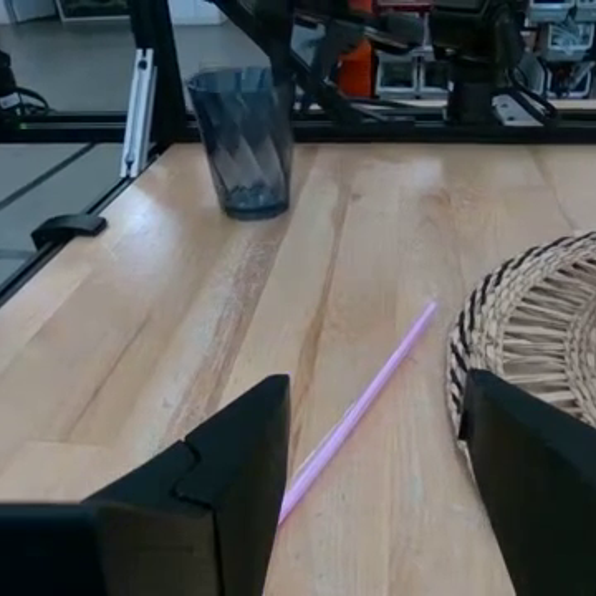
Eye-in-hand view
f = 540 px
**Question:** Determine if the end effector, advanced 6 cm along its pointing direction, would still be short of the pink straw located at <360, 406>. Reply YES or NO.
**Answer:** YES.

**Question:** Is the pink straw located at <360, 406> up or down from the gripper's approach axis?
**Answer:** Down.

